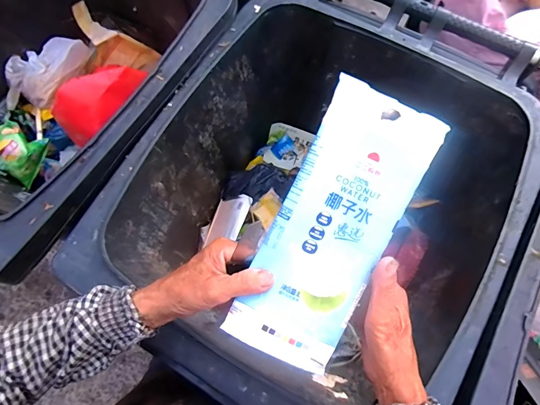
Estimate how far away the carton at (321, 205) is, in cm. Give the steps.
Opposite edges: (396, 99), (269, 355)
Physical size ~ 29.2 cm
Size in pixels = sqrt((396 - 269)**2 + (355 - 99)**2) = 286 px
Focal length ~ 350 px
Distance from the camera = focal length * physical size / size in pixels = 350 * 29.2 / 286 = 35.7 cm
